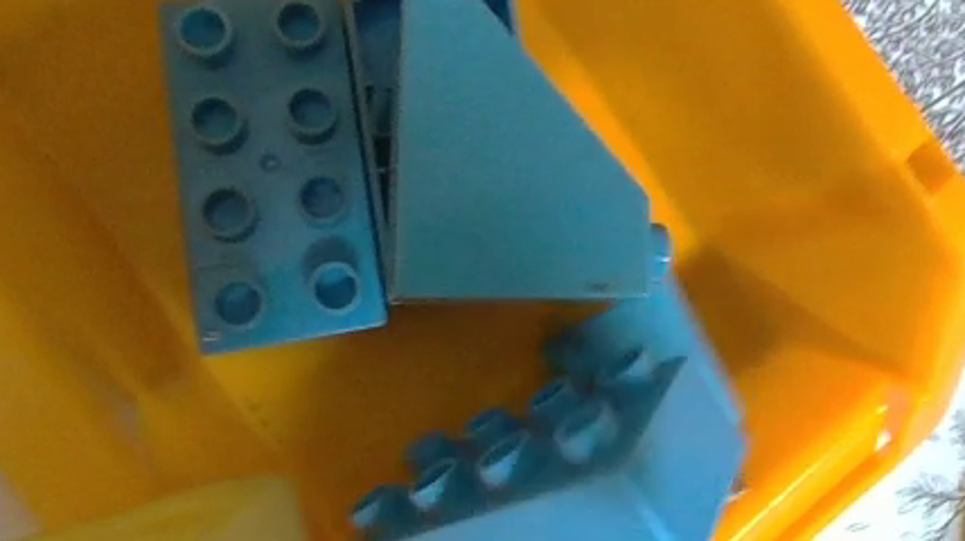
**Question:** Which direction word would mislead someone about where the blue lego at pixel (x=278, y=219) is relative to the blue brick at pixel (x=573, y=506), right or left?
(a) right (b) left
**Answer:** a

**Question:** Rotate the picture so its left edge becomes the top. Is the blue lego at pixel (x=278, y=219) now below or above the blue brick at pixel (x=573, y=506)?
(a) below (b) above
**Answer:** b

